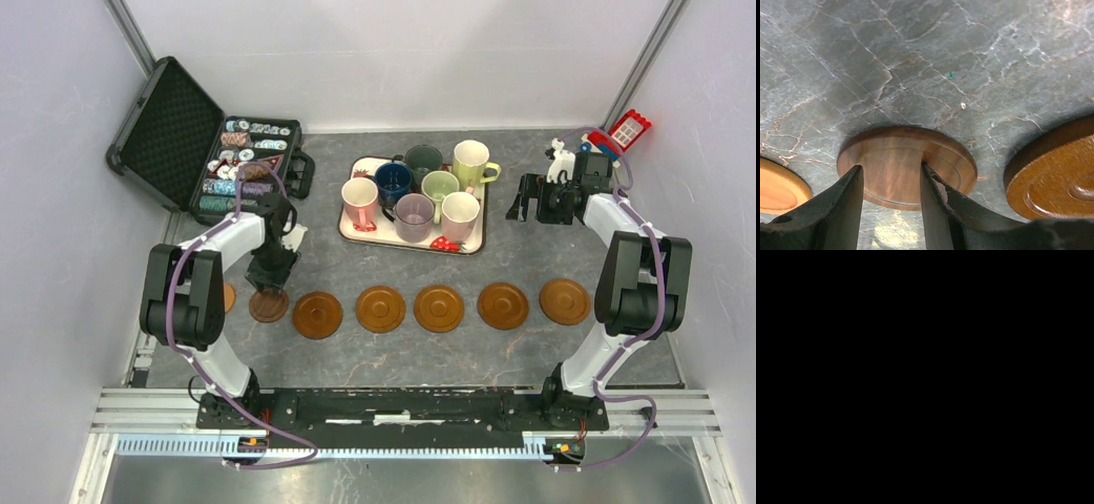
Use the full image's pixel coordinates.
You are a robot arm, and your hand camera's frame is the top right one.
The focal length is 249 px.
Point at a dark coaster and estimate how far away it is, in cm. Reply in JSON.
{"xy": [893, 151], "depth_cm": 14.0}
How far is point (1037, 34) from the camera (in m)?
0.088
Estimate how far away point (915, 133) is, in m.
0.131
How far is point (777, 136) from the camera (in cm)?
15.2
